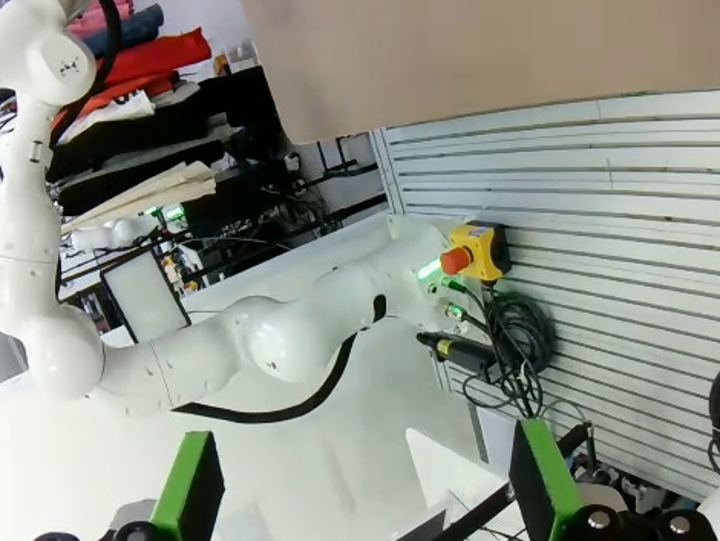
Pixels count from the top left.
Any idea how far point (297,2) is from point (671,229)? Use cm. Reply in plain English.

The segment joining point (297,2) and point (671,229) has a length of 63.9 centimeters.

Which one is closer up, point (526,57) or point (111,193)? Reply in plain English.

For point (526,57) versus point (111,193), closer to the camera is point (526,57).

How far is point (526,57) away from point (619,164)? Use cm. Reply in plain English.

Point (619,164) lies at a distance from point (526,57) of about 20.6 centimeters.

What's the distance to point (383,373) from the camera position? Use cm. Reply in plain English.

Relative to the camera, point (383,373) sits at a depth of 212.4 centimeters.

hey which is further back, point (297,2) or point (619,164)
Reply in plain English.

Between point (297,2) and point (619,164), the one lying at greater depth is point (297,2).

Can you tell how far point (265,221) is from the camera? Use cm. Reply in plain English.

Seen from the camera, point (265,221) lies at a depth of 365.5 centimeters.

